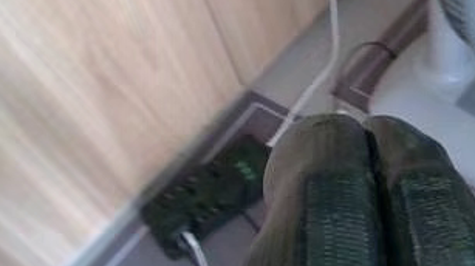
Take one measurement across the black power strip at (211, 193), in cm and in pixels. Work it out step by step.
Physical size ≈ 8.9 cm
Opposite edges: (194, 169), (230, 219)
Apparent size = √((230 - 194)² + (219 - 169)²) = 62 px
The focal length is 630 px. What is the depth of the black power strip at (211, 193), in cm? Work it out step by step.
Distance from the camera = focal length × physical size / apparent size = 630 × 8.9 / 62 = 90.4 cm
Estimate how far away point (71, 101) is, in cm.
72.6
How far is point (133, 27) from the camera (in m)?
0.75
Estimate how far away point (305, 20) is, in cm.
102.6
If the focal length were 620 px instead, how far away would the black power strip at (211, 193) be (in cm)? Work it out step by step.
Distance from the camera = focal length × physical size / apparent size = 620 × 8.9 / 62 = 89.0 cm
